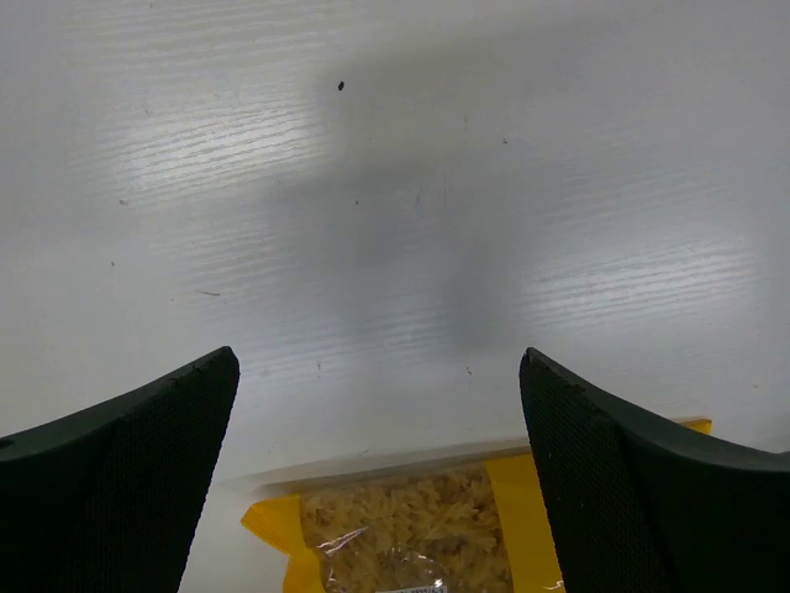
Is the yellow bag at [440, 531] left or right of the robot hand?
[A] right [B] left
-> [A] right
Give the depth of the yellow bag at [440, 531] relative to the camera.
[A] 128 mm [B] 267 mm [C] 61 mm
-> [B] 267 mm
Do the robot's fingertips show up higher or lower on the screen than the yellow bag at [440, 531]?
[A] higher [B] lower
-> [A] higher
